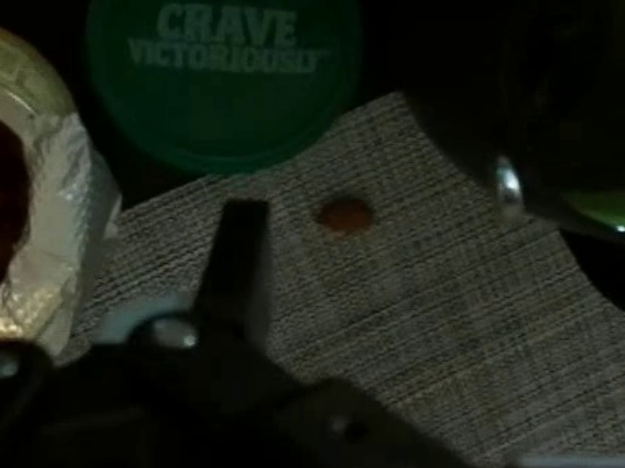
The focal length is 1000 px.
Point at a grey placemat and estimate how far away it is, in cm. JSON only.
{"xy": [441, 308], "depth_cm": 36.0}
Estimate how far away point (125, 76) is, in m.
0.31
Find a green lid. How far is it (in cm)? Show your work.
Position in the image: (223, 15)
Endpoints: (87, 38), (360, 38)
Span in pixels = 360 − 87 = 273 px
Actual span ≈ 8.4 cm
Depth = focal length × actual span ÷ span in pixels = 1000 × 8.4 ÷ 273 = 30.8 cm
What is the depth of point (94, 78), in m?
0.30
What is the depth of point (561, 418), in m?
0.39
